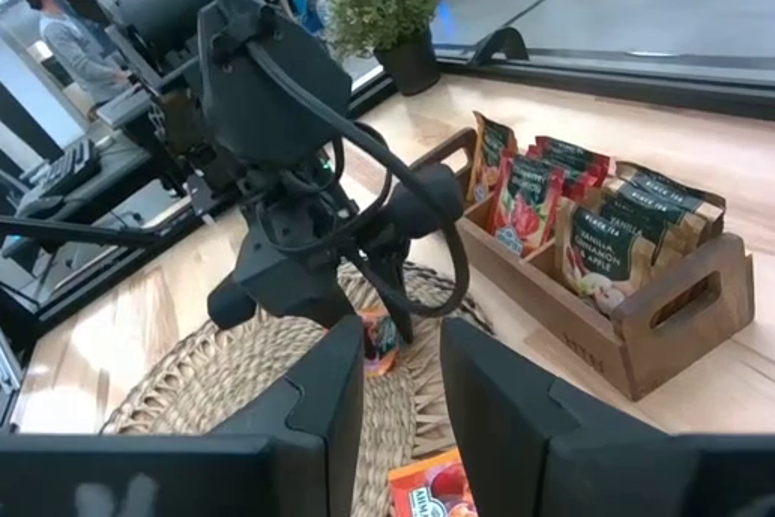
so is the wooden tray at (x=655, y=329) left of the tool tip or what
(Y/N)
N
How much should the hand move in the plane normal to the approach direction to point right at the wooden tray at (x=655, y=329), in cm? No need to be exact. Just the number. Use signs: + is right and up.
[13, -6]
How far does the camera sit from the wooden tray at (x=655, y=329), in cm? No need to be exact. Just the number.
23
